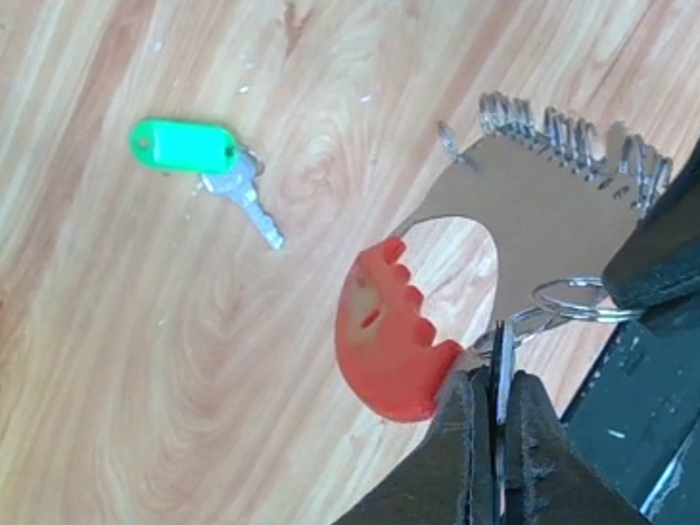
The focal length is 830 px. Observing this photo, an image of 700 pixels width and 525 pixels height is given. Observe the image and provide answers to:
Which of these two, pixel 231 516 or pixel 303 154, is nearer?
pixel 303 154

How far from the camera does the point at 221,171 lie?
1.288ft

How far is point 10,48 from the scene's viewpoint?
15.50 inches

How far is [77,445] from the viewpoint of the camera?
17.33 inches

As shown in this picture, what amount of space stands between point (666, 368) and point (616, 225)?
0.267 m

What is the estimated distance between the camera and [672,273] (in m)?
0.138

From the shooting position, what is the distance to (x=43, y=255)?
416 millimetres

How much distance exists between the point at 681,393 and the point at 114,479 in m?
0.294

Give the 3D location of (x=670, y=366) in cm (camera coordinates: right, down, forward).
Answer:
(16.4, 5.4, 40.4)

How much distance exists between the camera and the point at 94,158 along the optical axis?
40.3cm

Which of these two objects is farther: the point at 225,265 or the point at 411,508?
the point at 225,265

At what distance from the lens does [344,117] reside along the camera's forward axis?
389 millimetres

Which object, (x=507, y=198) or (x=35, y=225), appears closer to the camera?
(x=507, y=198)

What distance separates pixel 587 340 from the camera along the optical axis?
40.6 cm

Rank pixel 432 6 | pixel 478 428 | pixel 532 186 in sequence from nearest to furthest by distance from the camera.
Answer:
1. pixel 478 428
2. pixel 532 186
3. pixel 432 6

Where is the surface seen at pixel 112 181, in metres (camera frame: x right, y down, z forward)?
(-0.105, -0.037, 0.405)

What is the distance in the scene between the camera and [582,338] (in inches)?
16.01

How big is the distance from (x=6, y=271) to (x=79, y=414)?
0.254 ft

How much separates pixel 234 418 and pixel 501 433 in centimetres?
33.5

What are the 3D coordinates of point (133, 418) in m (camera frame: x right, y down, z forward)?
(-0.105, 0.078, 0.435)

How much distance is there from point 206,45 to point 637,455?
0.957ft

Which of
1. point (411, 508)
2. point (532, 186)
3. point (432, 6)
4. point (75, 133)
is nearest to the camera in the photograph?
point (411, 508)

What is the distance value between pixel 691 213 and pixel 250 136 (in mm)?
279
